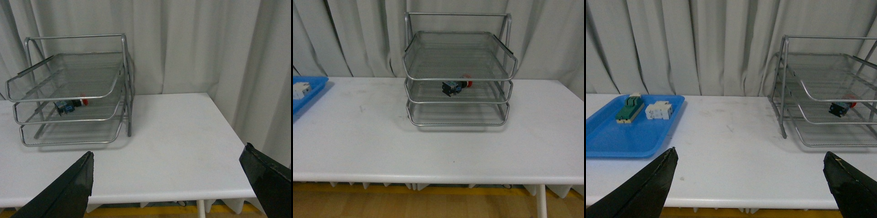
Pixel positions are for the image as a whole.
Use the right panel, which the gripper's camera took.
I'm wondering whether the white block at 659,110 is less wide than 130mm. Yes.
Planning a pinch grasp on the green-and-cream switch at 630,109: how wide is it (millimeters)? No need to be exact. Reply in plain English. It's about 54mm across.
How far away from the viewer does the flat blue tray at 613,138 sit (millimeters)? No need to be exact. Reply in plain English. About 514mm from the camera.
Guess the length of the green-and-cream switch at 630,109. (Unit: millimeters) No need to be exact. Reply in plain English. Somewhere around 119mm.
